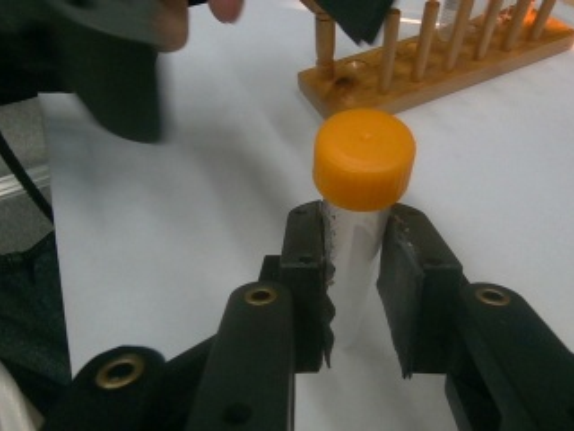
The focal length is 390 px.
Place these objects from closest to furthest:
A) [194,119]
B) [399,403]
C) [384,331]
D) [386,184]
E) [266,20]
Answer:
[386,184]
[399,403]
[384,331]
[194,119]
[266,20]

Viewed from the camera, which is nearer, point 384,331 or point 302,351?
point 302,351

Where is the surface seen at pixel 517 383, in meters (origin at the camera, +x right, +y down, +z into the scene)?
(0.030, 0.022, 0.048)

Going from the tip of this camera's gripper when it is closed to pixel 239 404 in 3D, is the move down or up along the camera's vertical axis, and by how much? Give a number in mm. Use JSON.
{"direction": "down", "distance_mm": 17}

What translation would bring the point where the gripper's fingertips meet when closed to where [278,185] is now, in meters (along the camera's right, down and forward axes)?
(-0.022, -0.026, 0.147)

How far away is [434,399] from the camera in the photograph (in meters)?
0.169

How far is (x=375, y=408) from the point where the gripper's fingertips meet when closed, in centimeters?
10.1

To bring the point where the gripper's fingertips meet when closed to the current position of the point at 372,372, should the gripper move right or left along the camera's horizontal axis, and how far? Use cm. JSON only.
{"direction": "right", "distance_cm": 2.3}

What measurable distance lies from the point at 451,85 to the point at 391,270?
256 mm

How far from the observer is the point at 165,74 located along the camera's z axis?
0.355 metres

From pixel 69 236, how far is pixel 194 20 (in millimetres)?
272

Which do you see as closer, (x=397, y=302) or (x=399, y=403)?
(x=397, y=302)

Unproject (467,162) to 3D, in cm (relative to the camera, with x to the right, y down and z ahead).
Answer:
(12.2, -3.6, 25.5)

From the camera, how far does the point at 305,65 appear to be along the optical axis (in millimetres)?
343

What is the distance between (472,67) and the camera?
0.295 metres

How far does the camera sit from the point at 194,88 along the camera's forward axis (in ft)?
1.100

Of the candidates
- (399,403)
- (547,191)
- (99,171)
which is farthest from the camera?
(99,171)

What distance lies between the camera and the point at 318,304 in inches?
2.98

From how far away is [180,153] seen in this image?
0.939ft

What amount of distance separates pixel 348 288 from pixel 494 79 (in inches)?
11.20

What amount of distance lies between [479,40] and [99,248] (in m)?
0.307

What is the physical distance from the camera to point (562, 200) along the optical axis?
0.228 meters

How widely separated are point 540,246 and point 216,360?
0.716 ft

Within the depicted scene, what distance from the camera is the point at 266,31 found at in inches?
15.18

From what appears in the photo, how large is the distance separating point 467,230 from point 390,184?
0.174m

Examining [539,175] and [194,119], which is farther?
[194,119]

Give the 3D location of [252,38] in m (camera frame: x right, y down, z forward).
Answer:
(-0.033, -0.171, 0.380)
